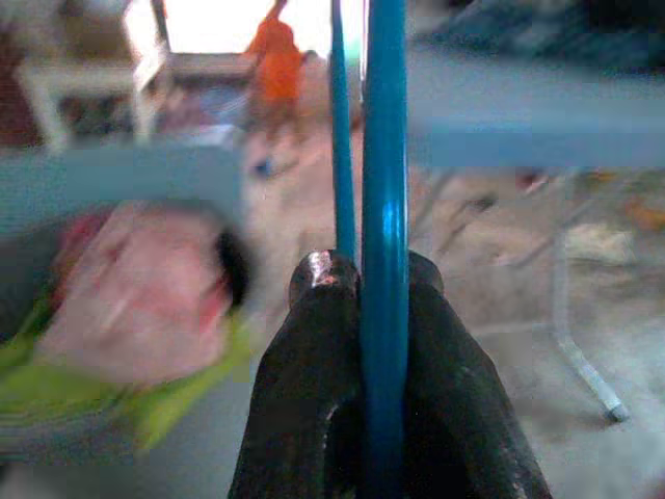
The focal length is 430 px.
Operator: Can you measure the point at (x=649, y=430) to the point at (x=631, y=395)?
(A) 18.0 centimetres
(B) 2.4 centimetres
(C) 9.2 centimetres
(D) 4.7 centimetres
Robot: (C) 9.2 centimetres
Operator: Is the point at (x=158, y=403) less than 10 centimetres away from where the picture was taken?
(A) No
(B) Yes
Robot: (A) No
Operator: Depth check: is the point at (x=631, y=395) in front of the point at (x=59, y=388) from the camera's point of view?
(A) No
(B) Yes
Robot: (A) No
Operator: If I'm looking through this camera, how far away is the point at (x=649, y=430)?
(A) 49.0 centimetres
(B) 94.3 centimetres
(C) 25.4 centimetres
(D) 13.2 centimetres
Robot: (B) 94.3 centimetres
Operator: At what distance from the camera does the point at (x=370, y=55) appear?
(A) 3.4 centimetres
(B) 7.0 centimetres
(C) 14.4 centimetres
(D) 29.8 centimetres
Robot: (B) 7.0 centimetres
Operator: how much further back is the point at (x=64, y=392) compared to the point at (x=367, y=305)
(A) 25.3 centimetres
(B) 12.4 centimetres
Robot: (A) 25.3 centimetres
